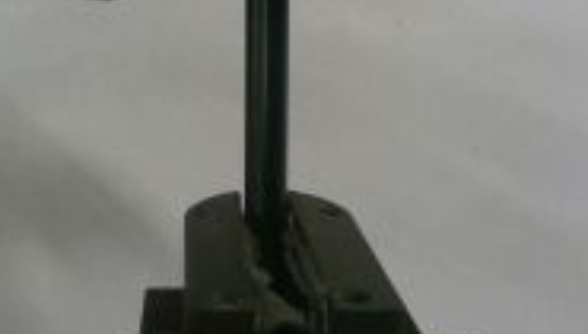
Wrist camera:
How far is point (583, 236) from me, looking through this camera? Answer in millimeters. Answer in a sentence. In this image, the depth of point (583, 236) is roughly 211 millimeters.
need distance point (39, 100) to point (564, 243)
Answer in millimeters. Answer in a sentence. Measured in 3D, the distance from point (39, 100) to point (564, 243) is 213 millimeters.
Along the viewing direction, how far away is point (39, 100)? Answer in millimeters. Answer in a sentence. The depth of point (39, 100) is 294 millimeters.
Guess how far point (417, 109) is from the lens. Answer in millimeters. Answer in a sentence. Relative to the camera, point (417, 109) sits at a depth of 257 millimeters.
How far does point (65, 182) lie from the point of view of this shot? Answer in millimeters. Answer in a sentence. The range from the camera to point (65, 182) is 258 millimeters.
Given point (84, 58) and point (564, 243), return the one closer to the camera. Answer in a sentence. Measured from the camera, the closer of point (84, 58) and point (564, 243) is point (564, 243).
What's the range from the camera to point (208, 7)? Answer in millimeters. Answer in a sentence. Measured from the camera, point (208, 7) is 321 millimeters away.
What is the Euclidean distance between point (84, 58) and point (208, 7)? Answer in millimeters. Answer in a sentence. The distance from point (84, 58) to point (208, 7) is 61 millimeters.
